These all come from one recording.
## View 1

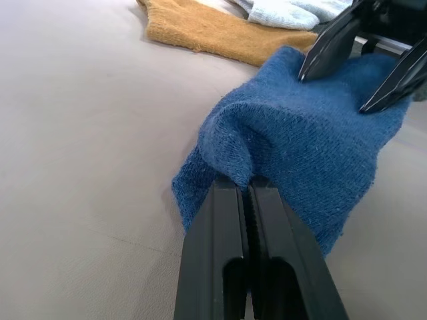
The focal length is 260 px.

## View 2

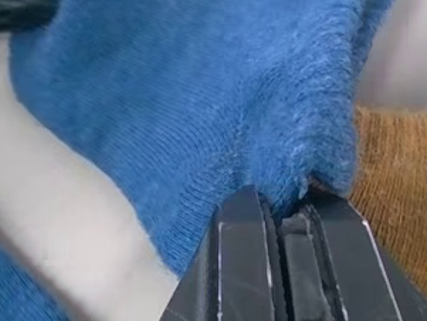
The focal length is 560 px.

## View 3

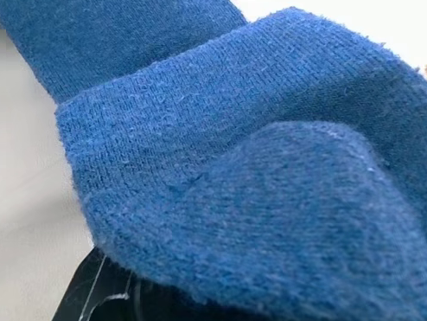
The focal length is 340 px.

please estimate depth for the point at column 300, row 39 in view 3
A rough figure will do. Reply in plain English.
The point at column 300, row 39 in view 3 sits about 3 inches away.
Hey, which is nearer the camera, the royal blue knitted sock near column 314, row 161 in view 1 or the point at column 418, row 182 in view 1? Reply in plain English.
Going with the royal blue knitted sock near column 314, row 161 in view 1.
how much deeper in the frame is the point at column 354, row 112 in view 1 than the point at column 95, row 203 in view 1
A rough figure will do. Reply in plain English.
Something like 2 inches.
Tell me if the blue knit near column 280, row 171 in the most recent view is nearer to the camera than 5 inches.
yes
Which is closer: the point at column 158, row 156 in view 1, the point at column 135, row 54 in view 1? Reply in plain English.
I'd say the point at column 158, row 156 in view 1.
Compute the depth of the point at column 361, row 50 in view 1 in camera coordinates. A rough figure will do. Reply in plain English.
Roughly 7 inches from the viewpoint.
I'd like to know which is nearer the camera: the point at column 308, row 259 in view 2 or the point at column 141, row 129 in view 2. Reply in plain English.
The point at column 308, row 259 in view 2.
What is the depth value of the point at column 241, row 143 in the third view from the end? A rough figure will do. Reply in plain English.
I'd say 4 inches.
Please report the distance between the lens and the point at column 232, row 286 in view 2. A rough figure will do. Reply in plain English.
Its depth is about 3 inches.
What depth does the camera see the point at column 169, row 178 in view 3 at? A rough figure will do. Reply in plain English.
About 3 inches from the camera.
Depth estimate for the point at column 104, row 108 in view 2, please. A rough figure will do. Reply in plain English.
Looks like 6 inches.
